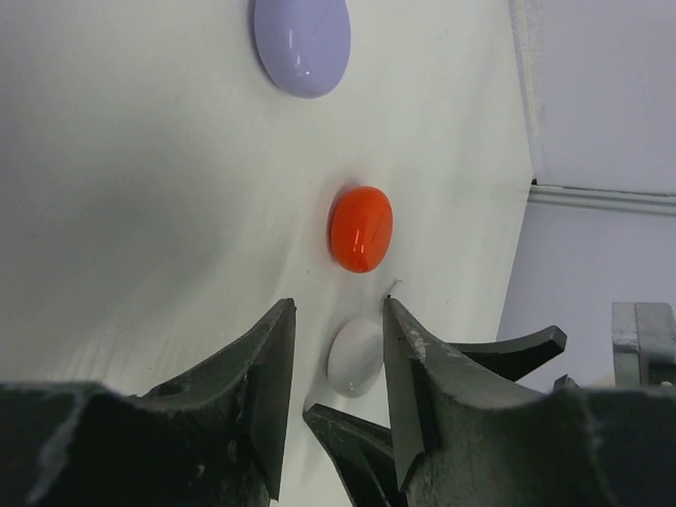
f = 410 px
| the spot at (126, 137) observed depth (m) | 0.120 |
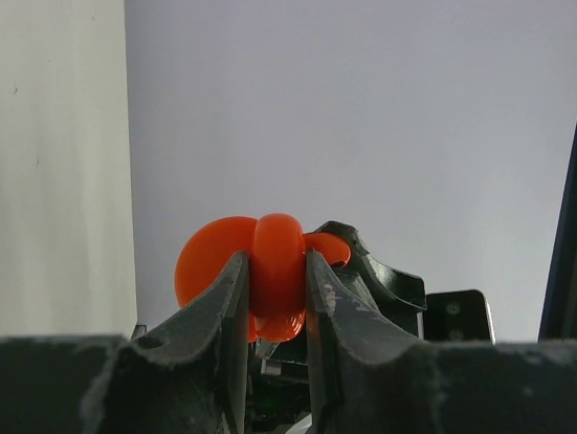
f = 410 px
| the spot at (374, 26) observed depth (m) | 0.744 |
